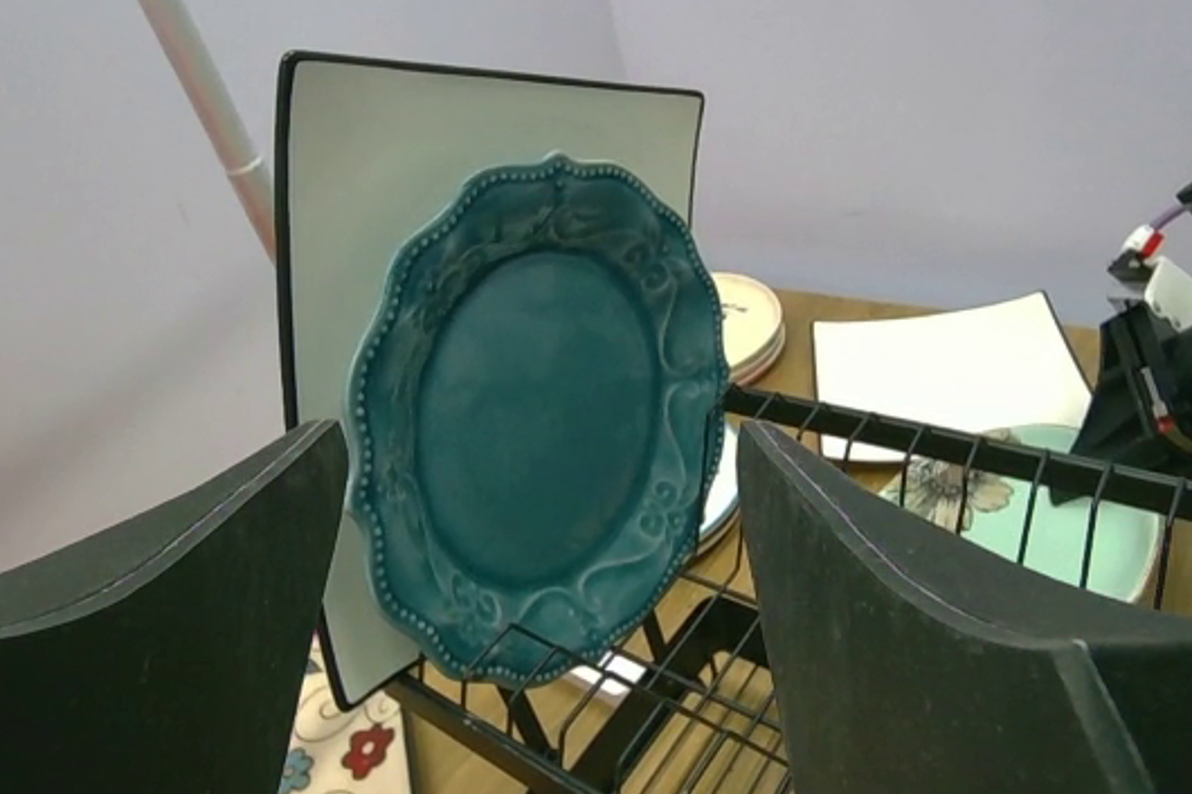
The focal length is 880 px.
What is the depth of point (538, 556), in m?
0.35
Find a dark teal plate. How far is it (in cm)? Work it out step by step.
Location: (540, 374)
Edges: (512, 680), (559, 155)
Apparent size = √((559 − 512)² + (680 − 155)²) = 527 px
Physical size ≈ 19.1 cm
Depth = focal length × physical size / apparent size = 880 × 19.1 / 527 = 31.9 cm
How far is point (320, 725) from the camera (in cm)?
60.8
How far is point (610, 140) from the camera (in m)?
0.37
